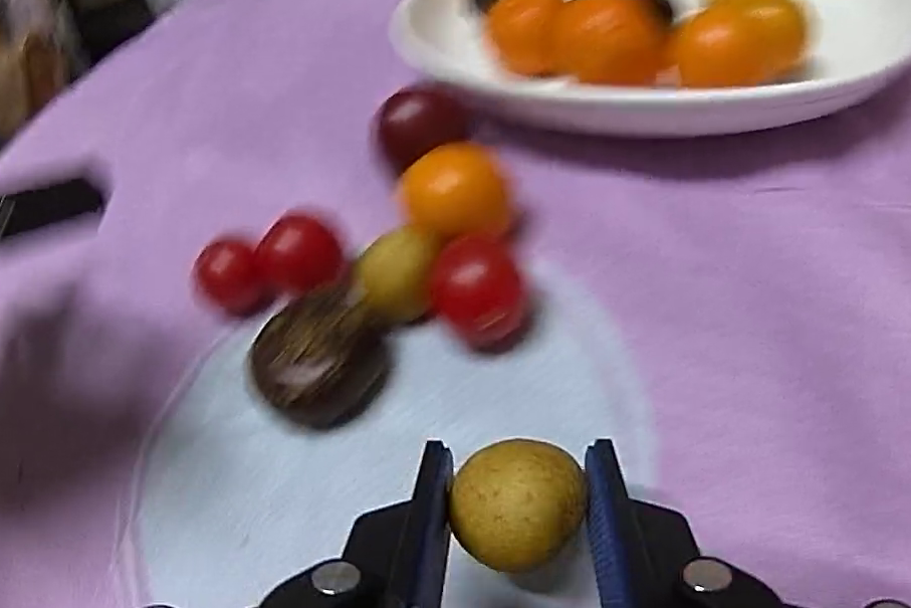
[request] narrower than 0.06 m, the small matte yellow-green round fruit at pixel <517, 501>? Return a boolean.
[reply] true
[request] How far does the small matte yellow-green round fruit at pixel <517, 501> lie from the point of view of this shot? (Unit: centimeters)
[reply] 10.3
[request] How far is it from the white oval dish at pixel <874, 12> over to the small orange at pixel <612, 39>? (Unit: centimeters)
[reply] 15.6
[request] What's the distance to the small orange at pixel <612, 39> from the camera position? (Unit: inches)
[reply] 7.8
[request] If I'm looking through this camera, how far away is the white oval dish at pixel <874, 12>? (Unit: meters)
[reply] 0.242
